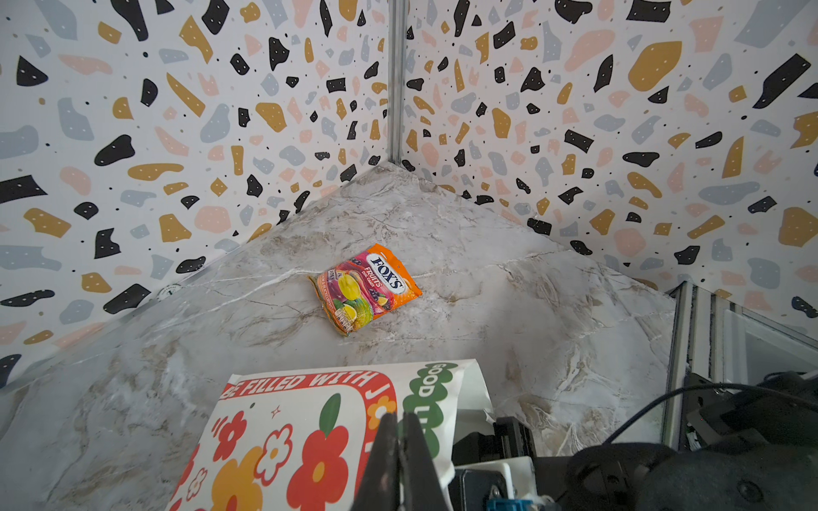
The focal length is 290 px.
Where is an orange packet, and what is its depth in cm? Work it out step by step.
Position in the image: (367, 286)
Edges: (324, 308), (402, 265)
Size in the image = sqrt((402 - 324)**2 + (308 - 265)**2) = 89 px
Real size ~ 15.6 cm
Depth = focal length * real size / size in the image = 290 * 15.6 / 89 = 50.8 cm
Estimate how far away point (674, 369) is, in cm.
45.2
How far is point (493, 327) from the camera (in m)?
0.479
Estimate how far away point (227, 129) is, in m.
0.475
